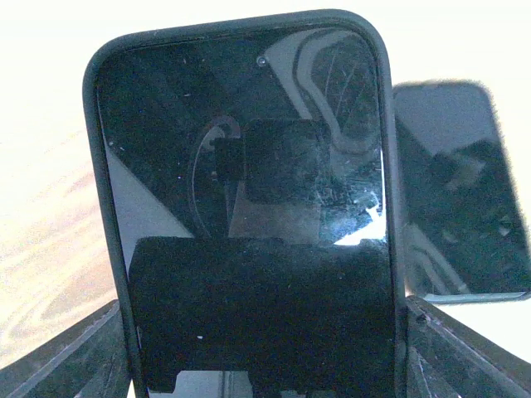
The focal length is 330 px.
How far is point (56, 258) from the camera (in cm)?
23.2
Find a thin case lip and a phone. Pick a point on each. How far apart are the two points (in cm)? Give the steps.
Thin case lip: at (347, 20), depth ≈ 7.7 cm
Phone: at (242, 134), depth ≈ 8.0 cm
Offset in the image plane ≈ 3.7 cm
Depth offset = 8.0 - 7.7 = 0.3 cm
Total distance = √(offset in the image plane² + depth offset²) = √(3.7² + 0.3²) = 3.7 cm
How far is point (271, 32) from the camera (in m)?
0.078
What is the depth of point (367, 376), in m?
0.083
